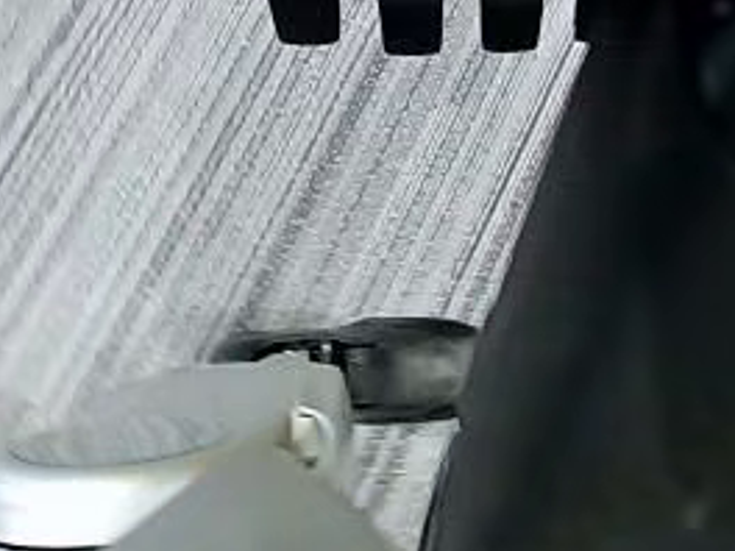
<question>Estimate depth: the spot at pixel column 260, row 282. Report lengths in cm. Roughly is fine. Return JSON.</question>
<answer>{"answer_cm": 60}</answer>
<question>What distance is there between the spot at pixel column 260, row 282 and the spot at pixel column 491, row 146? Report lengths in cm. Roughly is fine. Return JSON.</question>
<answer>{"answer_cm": 19}</answer>
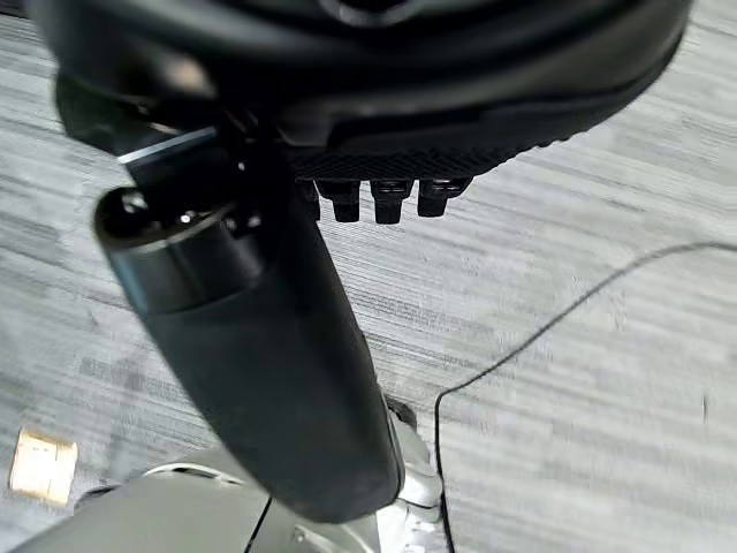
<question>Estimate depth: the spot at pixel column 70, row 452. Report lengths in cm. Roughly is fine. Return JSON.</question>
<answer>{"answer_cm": 63}</answer>
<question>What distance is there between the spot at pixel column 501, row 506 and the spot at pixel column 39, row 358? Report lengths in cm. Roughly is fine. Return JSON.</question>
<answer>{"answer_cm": 88}</answer>
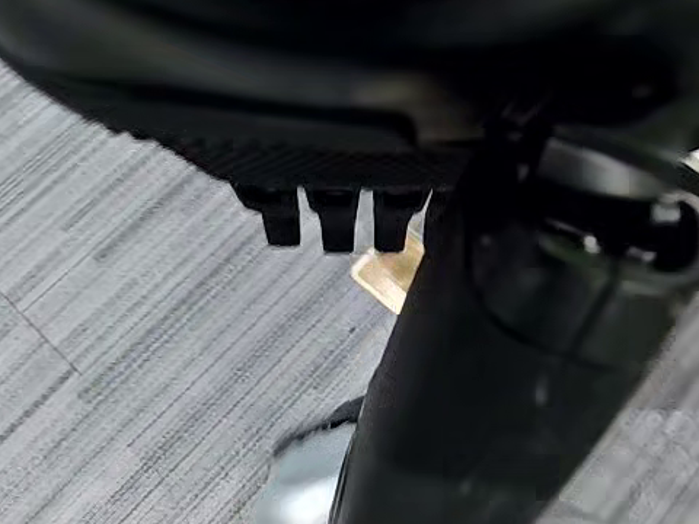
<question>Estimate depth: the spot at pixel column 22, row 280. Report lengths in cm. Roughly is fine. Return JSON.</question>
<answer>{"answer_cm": 66}</answer>
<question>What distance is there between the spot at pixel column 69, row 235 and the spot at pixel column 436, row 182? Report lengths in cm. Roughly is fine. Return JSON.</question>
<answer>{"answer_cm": 74}</answer>
